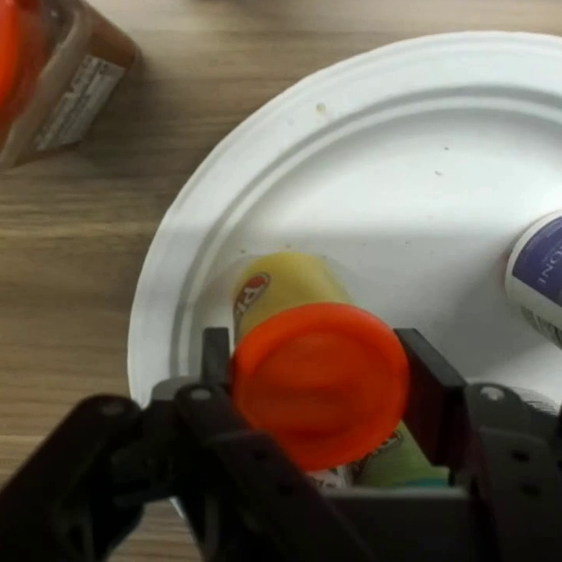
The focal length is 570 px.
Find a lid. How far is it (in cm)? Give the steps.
Location: (321, 371)
Edge pixels: (261, 324), (389, 435)
Apparent size = sqrt((389 - 261)^2 + (435 - 324)^2) = 169 px
True size ≈ 4.5 cm
Depth = focal length * true size / apparent size = 570 * 4.5 / 169 = 15.2 cm
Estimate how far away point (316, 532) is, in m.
0.076
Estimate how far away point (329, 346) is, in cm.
14.6
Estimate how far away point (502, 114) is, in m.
0.180
